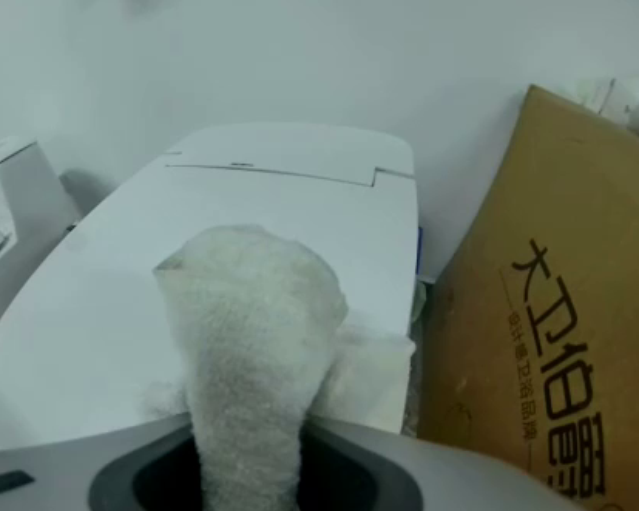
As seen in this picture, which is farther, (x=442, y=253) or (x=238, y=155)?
(x=442, y=253)

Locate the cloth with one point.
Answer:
[249,369]

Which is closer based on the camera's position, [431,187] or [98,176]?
[431,187]

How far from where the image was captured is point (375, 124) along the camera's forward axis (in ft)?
1.60

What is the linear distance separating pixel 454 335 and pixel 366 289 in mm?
459

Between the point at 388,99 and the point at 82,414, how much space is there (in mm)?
635

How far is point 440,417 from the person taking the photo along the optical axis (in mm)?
421

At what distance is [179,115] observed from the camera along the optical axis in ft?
1.64

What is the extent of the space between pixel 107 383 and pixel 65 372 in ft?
0.15

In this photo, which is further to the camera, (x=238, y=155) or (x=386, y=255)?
(x=238, y=155)

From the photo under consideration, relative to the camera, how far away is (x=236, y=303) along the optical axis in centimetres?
7.4

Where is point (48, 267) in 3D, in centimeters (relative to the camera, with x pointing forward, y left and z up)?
(15.3, 30.3, 0.0)

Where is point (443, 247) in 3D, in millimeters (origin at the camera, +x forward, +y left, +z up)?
(645, -344, 27)

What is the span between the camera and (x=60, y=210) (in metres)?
0.46

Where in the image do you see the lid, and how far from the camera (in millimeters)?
(116,326), 126 millimeters

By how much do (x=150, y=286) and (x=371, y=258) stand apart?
18.1cm

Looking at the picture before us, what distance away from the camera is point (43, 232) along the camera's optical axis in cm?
40.8

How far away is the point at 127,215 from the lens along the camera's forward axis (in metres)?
0.22

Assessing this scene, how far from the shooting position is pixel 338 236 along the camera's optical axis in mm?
204
